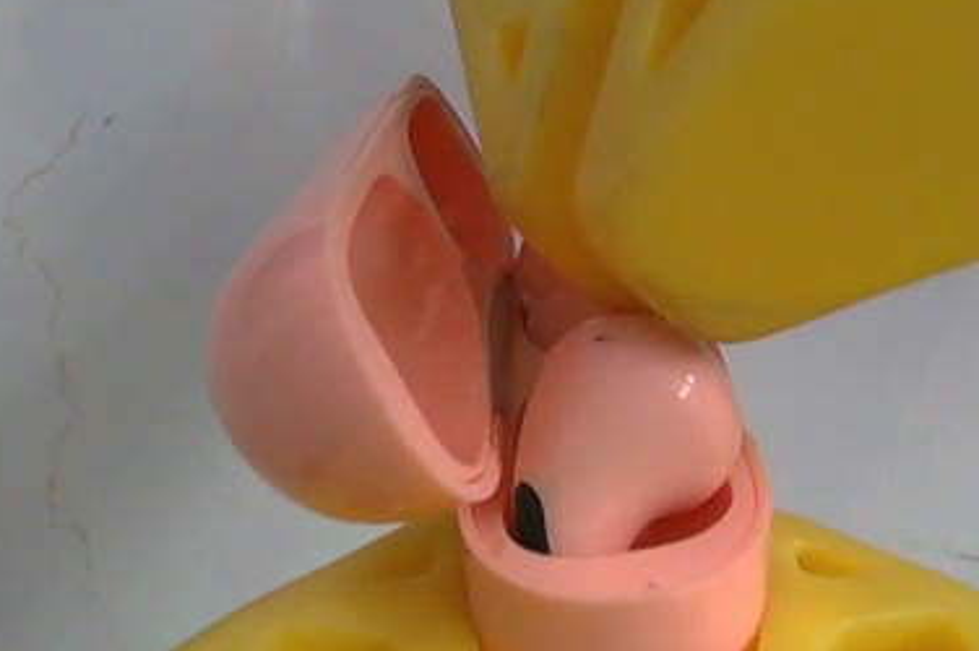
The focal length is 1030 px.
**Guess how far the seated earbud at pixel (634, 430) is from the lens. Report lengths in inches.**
2.6 inches

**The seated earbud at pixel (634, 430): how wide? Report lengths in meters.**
0.015 meters

